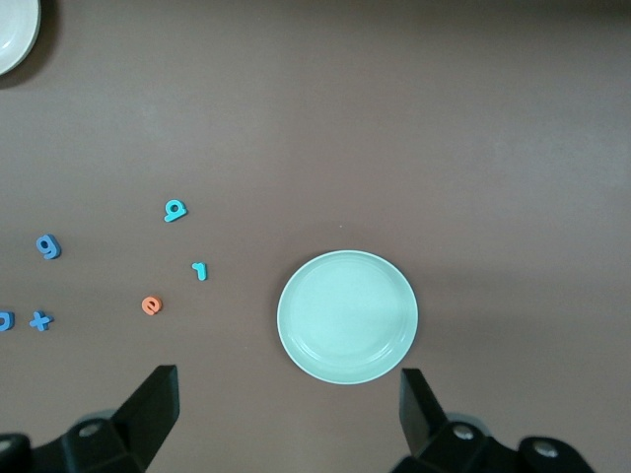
[request] How wide does the green plate measure?
[reply] 198 mm.
[request] i need the depth for the green plate
[reply] 556 mm.
